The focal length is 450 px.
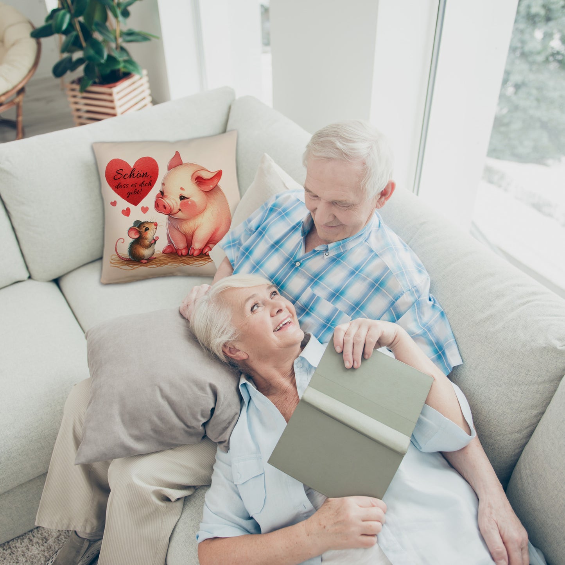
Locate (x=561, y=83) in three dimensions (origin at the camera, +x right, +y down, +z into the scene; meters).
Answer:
(0.93, -0.67, 1.52)

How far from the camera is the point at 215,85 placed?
11.0 feet

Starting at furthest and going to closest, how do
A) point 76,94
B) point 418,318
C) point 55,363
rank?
point 76,94 > point 55,363 > point 418,318

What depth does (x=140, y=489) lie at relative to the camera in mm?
1032

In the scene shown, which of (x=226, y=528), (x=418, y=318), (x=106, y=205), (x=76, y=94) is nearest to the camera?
(x=226, y=528)

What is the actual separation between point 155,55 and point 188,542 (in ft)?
11.2

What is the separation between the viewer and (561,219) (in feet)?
5.65

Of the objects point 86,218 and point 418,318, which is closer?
point 418,318

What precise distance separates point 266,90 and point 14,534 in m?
3.13

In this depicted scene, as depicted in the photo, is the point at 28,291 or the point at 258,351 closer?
the point at 258,351

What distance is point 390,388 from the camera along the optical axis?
2.96ft

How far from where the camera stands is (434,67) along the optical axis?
173cm

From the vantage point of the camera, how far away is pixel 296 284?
1288mm

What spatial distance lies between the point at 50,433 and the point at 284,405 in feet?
2.32

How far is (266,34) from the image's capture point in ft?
10.4

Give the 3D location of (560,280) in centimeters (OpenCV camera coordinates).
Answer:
(107, -1, 175)

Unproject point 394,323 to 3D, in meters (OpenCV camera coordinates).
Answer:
(0.26, 0.10, 1.06)

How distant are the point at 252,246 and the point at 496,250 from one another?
1242 mm

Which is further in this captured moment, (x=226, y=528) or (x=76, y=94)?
(x=76, y=94)

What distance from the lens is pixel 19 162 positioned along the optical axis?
5.25ft

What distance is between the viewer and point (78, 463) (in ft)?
3.35

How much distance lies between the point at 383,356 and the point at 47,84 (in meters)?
5.59

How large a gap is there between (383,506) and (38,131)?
4.37 metres
